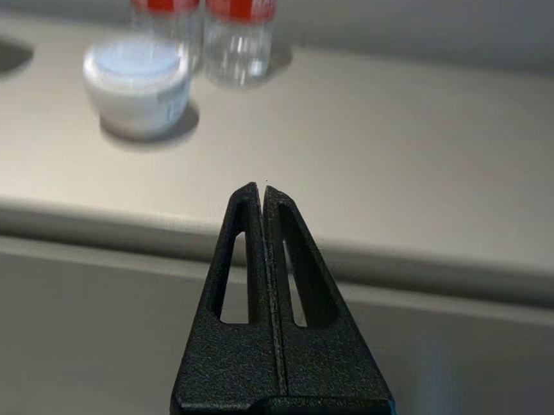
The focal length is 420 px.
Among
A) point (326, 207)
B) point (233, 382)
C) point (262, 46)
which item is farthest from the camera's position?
point (262, 46)

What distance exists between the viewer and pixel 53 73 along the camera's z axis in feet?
1.208

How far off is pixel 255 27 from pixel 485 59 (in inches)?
11.30

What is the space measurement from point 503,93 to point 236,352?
0.454 meters

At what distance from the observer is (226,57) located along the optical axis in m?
0.380

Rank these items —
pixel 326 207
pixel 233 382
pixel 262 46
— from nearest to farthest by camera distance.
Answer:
pixel 233 382 < pixel 326 207 < pixel 262 46

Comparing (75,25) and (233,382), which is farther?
(75,25)

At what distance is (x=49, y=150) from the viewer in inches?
11.72

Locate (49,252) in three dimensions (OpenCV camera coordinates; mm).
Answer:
(-155, 30, 266)

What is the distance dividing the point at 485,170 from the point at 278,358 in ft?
1.073

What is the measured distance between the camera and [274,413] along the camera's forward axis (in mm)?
65

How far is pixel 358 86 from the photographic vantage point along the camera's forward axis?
421mm

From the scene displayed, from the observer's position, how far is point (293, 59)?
441 mm

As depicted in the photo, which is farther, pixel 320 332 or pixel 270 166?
pixel 270 166

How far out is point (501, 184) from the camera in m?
0.342

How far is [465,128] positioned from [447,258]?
0.522 ft

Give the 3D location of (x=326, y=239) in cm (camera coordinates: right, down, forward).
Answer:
(3.2, 2.2, 28.3)

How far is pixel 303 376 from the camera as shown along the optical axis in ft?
0.242

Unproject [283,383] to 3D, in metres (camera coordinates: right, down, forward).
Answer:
(0.001, 0.031, 0.072)

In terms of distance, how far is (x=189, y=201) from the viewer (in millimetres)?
282

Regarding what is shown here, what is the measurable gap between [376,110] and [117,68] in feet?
0.758

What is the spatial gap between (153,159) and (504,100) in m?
0.343

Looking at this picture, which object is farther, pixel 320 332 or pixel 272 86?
pixel 272 86
